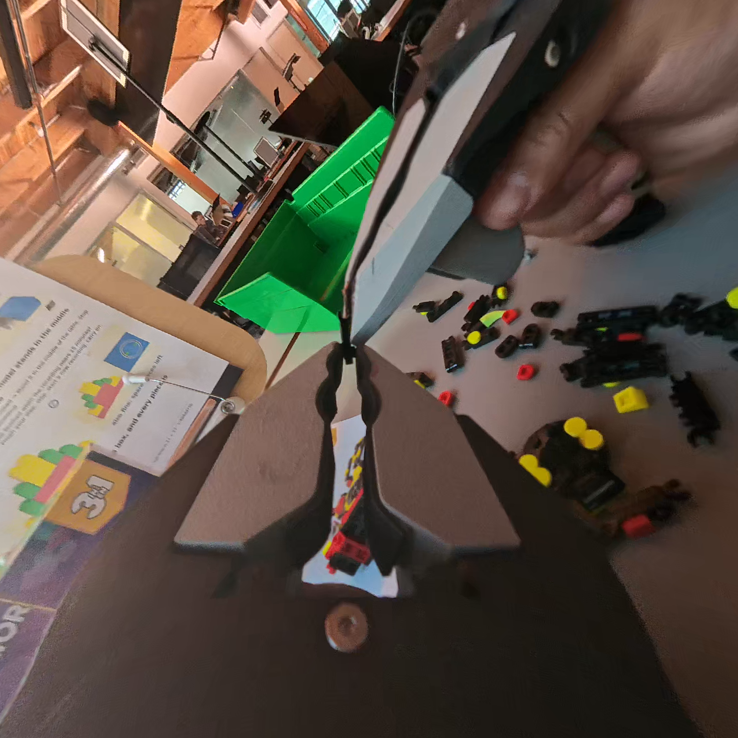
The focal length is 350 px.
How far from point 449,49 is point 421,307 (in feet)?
0.55

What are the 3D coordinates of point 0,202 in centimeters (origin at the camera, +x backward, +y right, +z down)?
(-458.5, -498.2, -223.1)

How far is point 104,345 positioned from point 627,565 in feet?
1.21

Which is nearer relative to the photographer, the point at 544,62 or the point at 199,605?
the point at 199,605

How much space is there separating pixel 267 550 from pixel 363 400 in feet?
0.18

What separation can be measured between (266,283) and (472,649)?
1.093ft

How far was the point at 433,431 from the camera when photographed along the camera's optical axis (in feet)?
0.30

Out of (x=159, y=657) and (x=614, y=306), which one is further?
(x=614, y=306)

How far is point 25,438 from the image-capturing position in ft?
0.84

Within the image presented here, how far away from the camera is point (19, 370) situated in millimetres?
272

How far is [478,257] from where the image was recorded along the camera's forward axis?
13.8 cm

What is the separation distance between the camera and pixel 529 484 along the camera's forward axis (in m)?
0.08

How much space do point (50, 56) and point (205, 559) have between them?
667.3 centimetres

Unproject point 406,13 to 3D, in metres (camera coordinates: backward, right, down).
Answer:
(-2.642, 0.252, -2.527)

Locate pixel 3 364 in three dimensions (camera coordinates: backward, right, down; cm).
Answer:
(-27.1, -29.6, -0.3)

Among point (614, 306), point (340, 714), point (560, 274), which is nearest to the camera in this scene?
point (340, 714)

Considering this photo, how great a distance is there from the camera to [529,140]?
11.6 cm

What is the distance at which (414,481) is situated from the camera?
0.08 meters

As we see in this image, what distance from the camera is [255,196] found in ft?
6.76

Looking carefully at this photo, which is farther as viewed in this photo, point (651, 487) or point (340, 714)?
point (651, 487)

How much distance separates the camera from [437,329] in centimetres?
26.5

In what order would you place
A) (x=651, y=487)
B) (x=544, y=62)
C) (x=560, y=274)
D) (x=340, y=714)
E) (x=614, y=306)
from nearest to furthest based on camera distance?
(x=340, y=714), (x=544, y=62), (x=651, y=487), (x=614, y=306), (x=560, y=274)

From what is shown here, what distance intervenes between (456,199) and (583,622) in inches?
4.28
